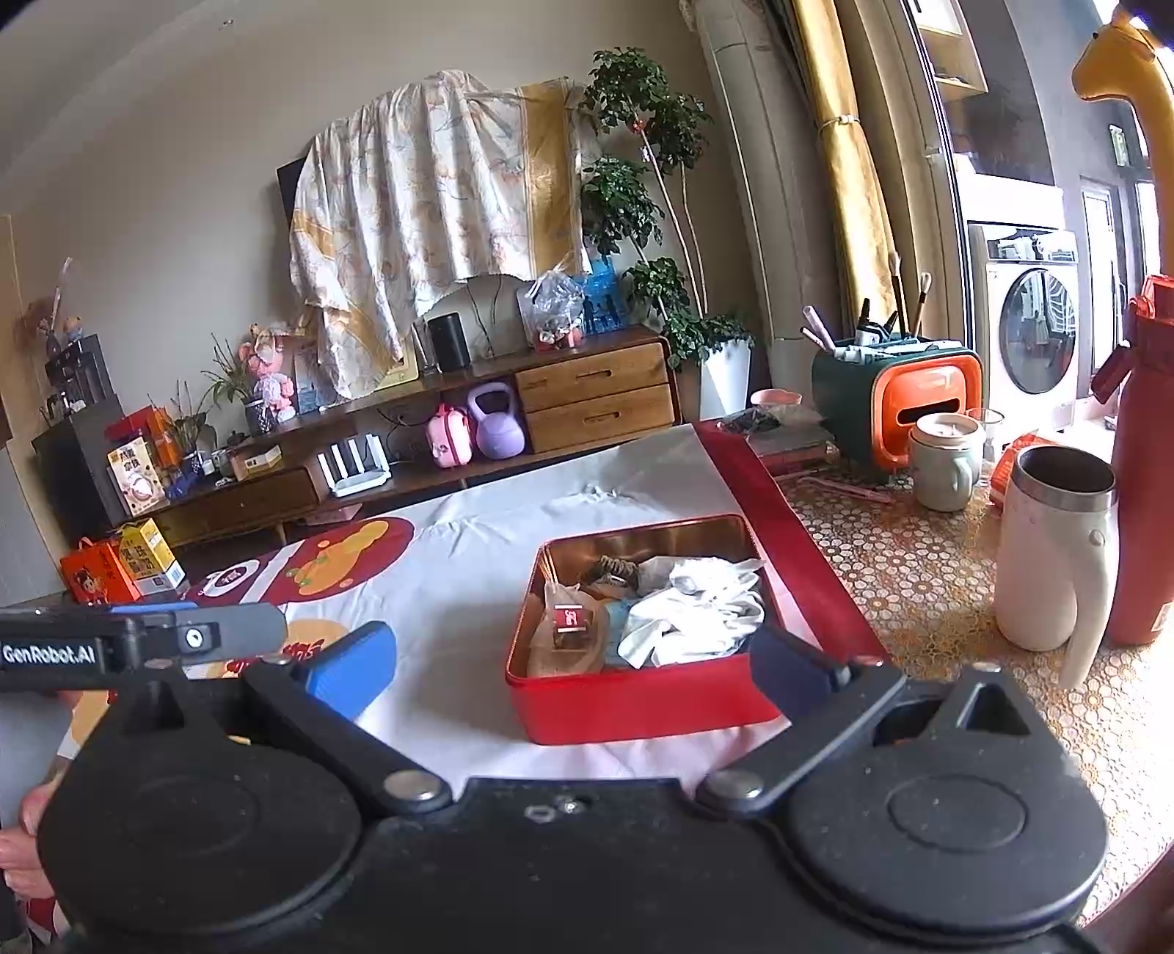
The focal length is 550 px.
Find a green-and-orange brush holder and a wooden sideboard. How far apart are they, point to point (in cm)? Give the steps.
Green-and-orange brush holder: at (896, 390), depth ≈ 52.0 cm
Wooden sideboard: at (594, 377), depth ≈ 182.3 cm
Gap in the image plane ≈ 41.4 cm
Depth gap = 182.3 − 52.0 = 130.3 cm
Total distance = √(gap in the image plane² + depth gap²) = √(41.4² + 130.3²) = 136.7 cm
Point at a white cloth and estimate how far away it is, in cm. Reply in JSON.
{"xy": [690, 617], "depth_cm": 32.8}
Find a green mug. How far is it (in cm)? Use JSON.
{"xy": [947, 459], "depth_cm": 45.5}
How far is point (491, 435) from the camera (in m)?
1.90
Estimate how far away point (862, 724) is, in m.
0.07
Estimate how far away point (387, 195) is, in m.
1.73
